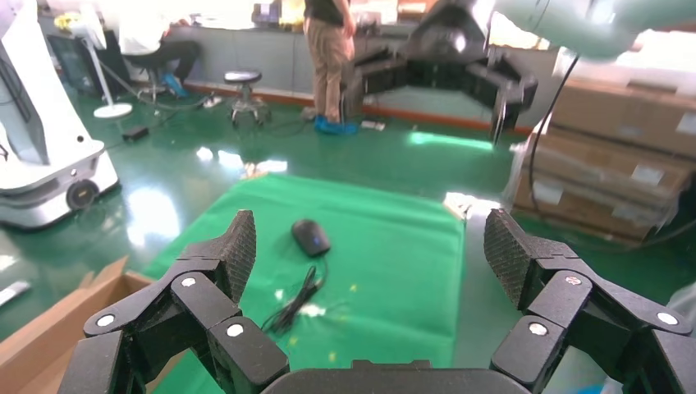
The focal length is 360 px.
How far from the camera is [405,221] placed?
79.1cm

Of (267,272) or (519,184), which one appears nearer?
(267,272)

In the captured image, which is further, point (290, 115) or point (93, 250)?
point (290, 115)

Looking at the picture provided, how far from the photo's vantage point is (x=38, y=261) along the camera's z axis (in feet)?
5.72

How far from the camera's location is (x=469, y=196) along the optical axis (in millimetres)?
2282

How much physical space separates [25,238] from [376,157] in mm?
2151

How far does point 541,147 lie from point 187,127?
2.73 metres

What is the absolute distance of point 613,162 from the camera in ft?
5.29

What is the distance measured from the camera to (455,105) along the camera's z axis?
121.45 inches

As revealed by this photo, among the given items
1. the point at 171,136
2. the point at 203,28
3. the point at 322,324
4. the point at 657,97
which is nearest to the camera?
the point at 322,324

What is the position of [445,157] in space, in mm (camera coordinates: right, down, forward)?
(725, -331, 2688)

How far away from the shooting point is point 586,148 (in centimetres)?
164.0

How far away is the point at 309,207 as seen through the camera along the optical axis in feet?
2.72

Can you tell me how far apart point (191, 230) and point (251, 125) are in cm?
252.5

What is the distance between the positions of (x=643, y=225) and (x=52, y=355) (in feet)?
7.22

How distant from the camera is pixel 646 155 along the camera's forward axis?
1.55 metres

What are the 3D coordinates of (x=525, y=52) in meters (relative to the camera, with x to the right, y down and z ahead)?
(1.299, -1.090, 2.603)

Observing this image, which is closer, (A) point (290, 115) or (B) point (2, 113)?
(B) point (2, 113)

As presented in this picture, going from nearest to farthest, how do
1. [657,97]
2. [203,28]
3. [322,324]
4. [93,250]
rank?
1. [322,324]
2. [657,97]
3. [93,250]
4. [203,28]

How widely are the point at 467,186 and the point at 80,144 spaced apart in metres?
2.41

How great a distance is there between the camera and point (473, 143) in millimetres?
2864

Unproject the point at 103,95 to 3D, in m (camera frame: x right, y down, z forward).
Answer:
(-2.554, -1.101, 3.686)

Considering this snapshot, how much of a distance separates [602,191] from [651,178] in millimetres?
187
